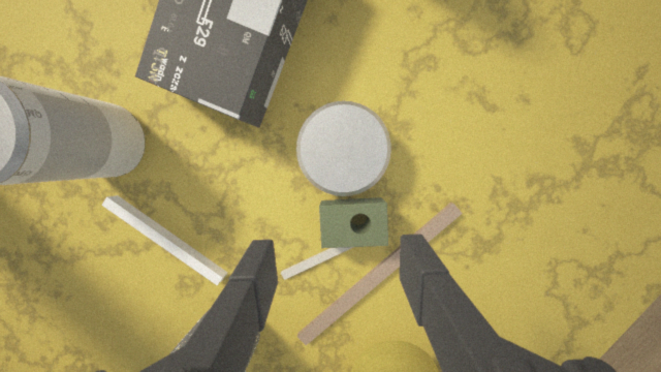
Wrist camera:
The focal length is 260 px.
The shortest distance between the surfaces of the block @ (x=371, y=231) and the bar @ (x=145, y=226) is 11.1 cm.
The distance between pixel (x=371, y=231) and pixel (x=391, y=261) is 5.4 cm.
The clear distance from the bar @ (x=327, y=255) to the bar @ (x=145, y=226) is 5.9 cm.
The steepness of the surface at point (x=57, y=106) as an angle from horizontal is 90°.
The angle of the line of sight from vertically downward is 6°.
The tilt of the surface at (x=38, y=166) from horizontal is 90°.
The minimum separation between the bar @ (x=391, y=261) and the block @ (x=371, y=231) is 2.0 cm.
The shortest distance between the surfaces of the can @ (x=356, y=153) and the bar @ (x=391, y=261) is 7.1 cm.
